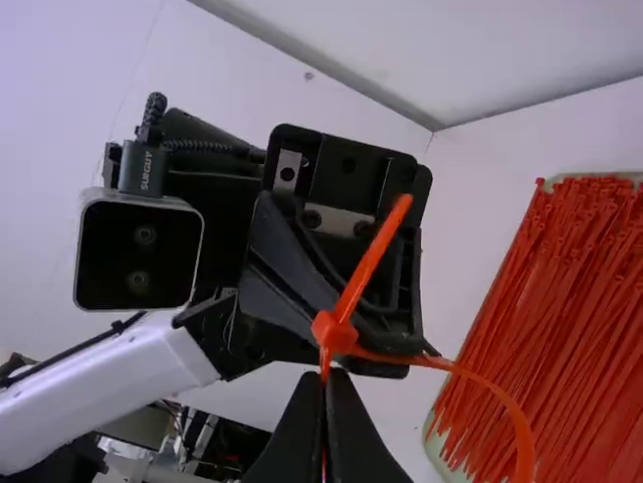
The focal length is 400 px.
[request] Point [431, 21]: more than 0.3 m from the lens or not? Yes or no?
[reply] Yes.
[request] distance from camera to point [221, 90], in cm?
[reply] 78.2 cm.
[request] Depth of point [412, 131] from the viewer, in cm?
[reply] It's roughly 87.3 cm from the lens.
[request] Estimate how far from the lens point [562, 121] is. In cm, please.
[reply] Depth: 51.3 cm.
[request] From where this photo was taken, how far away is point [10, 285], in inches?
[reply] It's about 29.8 in away.
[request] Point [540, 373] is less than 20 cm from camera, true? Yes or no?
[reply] No.
